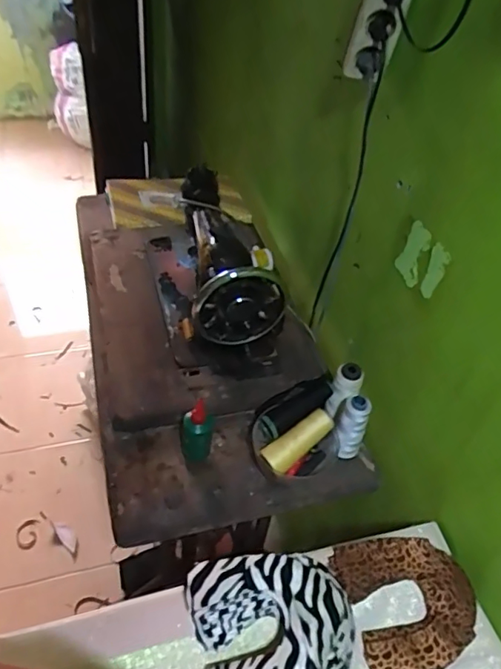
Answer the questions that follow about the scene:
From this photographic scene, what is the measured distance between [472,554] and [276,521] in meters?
0.535

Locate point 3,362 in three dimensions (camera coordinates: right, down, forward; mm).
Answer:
(-855, 96, 1848)

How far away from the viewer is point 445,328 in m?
0.692

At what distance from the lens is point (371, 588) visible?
0.647 m

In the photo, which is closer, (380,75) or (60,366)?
(380,75)

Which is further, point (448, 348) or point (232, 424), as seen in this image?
point (232, 424)

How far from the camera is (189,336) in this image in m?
0.924

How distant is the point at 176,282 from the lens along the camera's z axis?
1.060 meters

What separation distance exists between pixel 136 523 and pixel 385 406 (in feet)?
1.425

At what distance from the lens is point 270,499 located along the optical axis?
746 millimetres

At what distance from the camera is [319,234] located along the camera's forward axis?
109.7 cm

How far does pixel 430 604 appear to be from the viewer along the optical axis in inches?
25.42

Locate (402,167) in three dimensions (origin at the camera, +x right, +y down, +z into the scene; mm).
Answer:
(205, -224, 718)

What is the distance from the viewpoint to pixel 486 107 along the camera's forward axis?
57.3cm

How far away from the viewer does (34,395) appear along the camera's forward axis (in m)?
1.741

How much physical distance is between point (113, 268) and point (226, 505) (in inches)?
21.07

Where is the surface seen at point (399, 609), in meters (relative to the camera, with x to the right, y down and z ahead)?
(0.183, 0.338, 0.658)

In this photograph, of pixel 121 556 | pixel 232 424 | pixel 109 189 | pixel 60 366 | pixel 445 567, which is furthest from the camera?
pixel 60 366

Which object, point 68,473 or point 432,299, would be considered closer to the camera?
point 432,299

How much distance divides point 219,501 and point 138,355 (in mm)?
281

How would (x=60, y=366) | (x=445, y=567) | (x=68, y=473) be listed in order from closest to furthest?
(x=445, y=567)
(x=68, y=473)
(x=60, y=366)

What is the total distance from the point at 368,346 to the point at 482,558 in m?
0.357

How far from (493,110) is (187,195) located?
0.521 meters
